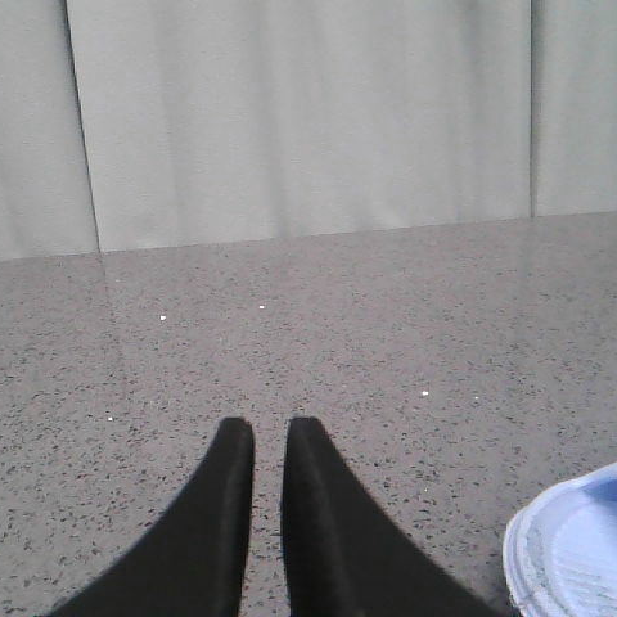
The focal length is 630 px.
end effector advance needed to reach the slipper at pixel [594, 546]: 61 millimetres
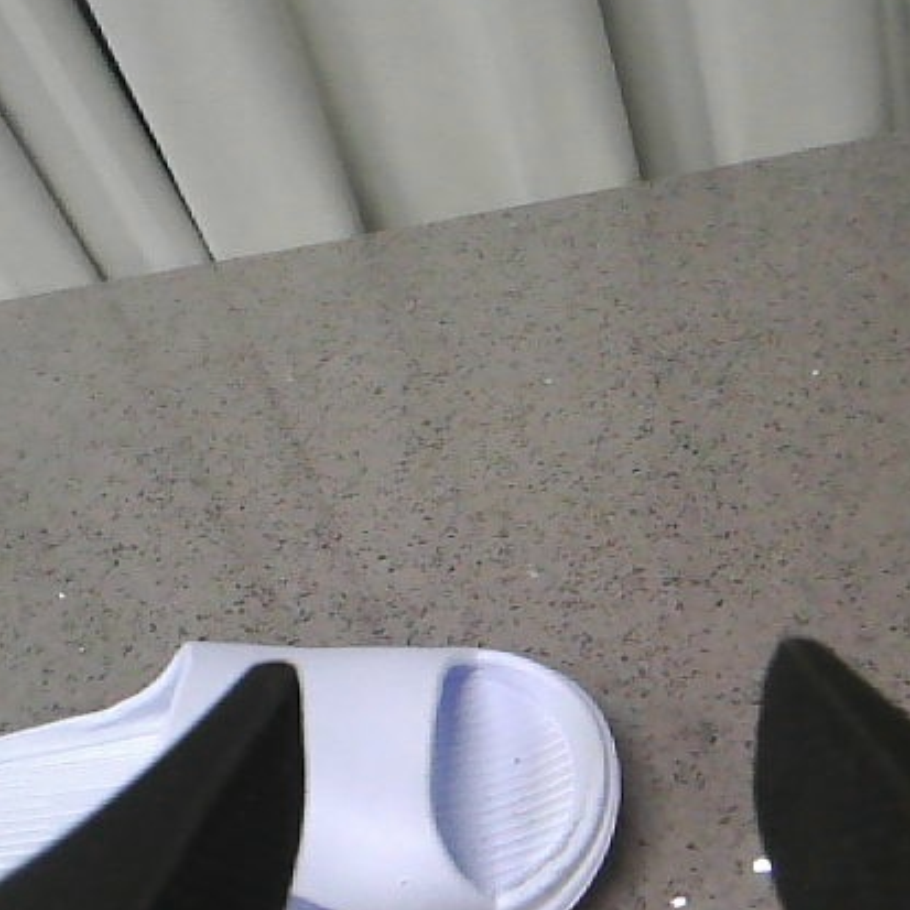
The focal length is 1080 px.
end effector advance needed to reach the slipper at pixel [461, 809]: 149 millimetres
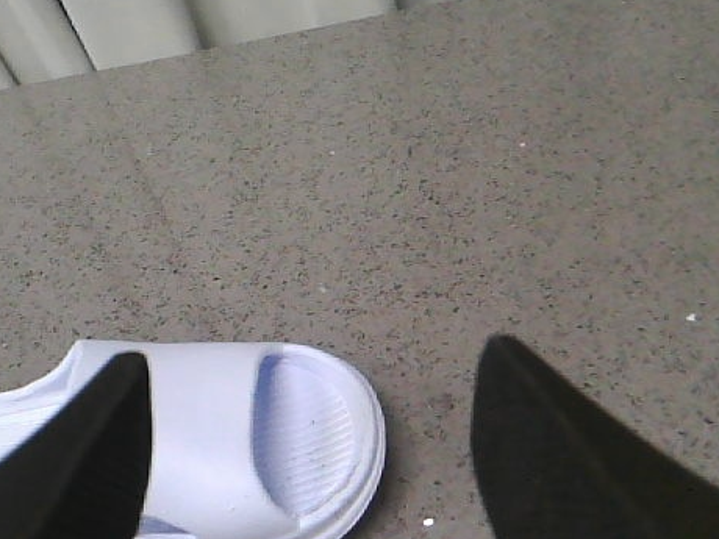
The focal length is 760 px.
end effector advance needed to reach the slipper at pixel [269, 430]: 162 millimetres
